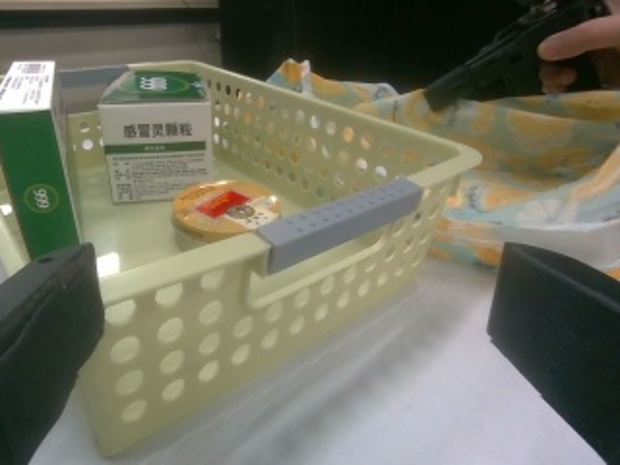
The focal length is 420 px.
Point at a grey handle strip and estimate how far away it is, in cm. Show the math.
Position in the image: (340, 223)
Edges: (334, 201), (348, 239)
Size in the image = √((348 − 334)² + (239 − 201)²) = 40 px
Real size ≈ 1.4 cm
Distance = focal length × real size / size in the image = 420 × 1.4 / 40 = 14.7 cm
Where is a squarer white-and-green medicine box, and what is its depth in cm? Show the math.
Position in the image: (157, 146)
Edges: (101, 134), (210, 134)
Size in the image = 210 − 101 = 109 px
Real size ≈ 7.4 cm
Distance = focal length × real size / size in the image = 420 × 7.4 / 109 = 28.5 cm
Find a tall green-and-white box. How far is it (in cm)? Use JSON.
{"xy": [30, 154], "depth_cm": 20.7}
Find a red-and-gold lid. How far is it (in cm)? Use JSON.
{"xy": [227, 212], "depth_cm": 26.5}
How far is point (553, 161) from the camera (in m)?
0.34
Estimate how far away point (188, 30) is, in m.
1.66
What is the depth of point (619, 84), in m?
0.34
